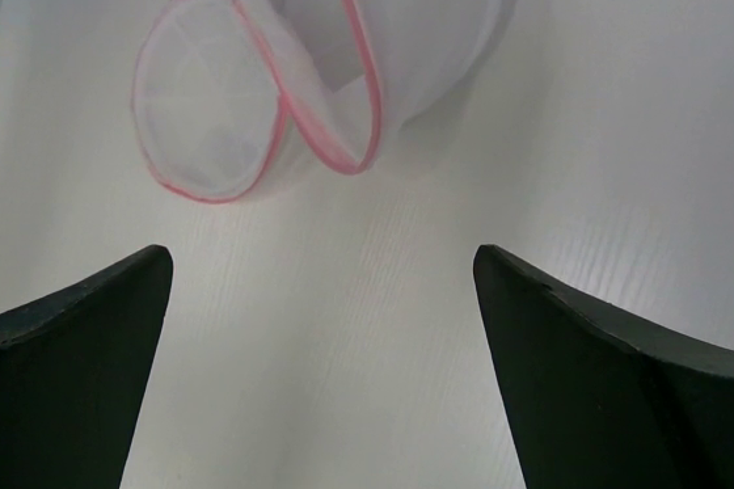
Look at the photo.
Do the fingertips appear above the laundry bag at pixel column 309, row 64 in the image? No.
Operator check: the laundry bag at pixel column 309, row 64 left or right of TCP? Left.
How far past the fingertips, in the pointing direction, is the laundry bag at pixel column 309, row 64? 17.2 cm along the approach axis.
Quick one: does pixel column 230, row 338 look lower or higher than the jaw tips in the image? Pixel column 230, row 338 is lower in the image.
